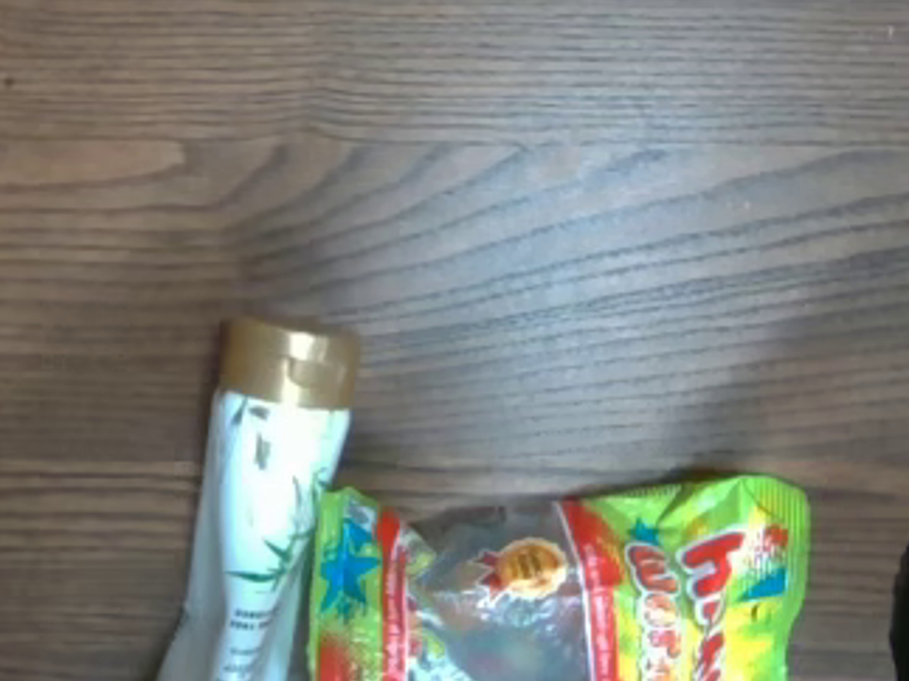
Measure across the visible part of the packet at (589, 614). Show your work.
Physical size ~ 17.2 cm
Endpoints: (310, 614), (795, 614)
Size in the image = 795 - 310 = 485 px
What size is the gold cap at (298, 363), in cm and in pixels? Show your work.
Physical size ~ 4.6 cm
Endpoints: (222, 351), (355, 373)
Size in the image = sqrt((355 - 222)**2 + (373 - 351)**2) = 135 px
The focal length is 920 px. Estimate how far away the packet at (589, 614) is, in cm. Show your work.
Distance from the camera = focal length * physical size / size in the image = 920 * 17.2 / 485 = 32.6 cm
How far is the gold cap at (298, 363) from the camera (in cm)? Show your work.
Distance from the camera = focal length * physical size / size in the image = 920 * 4.6 / 135 = 31.3 cm
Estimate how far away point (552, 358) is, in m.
0.352
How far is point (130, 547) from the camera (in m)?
0.345
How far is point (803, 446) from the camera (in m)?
0.351
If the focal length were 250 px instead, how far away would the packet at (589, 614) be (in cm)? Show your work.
Distance from the camera = focal length * physical size / size in the image = 250 * 17.2 / 485 = 8.9 cm
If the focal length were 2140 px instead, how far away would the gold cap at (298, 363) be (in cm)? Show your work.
Distance from the camera = focal length * physical size / size in the image = 2140 * 4.6 / 135 = 72.9 cm
